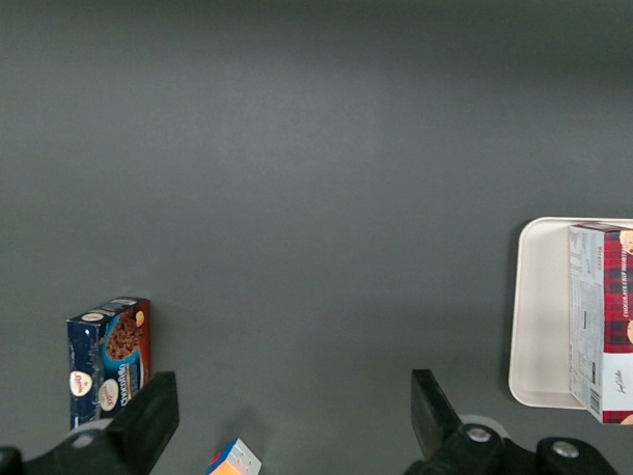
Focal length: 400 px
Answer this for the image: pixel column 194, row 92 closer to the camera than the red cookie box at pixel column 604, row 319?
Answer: nope
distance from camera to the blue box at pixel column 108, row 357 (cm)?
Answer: 52.5 centimetres or so.
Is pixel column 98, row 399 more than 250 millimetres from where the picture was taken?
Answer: yep
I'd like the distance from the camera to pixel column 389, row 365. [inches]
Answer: Roughly 22.8 inches.
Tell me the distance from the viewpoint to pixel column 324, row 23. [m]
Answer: The camera is 0.546 metres from pixel column 324, row 23.
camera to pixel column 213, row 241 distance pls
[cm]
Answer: The camera is 58.6 centimetres from pixel column 213, row 241.
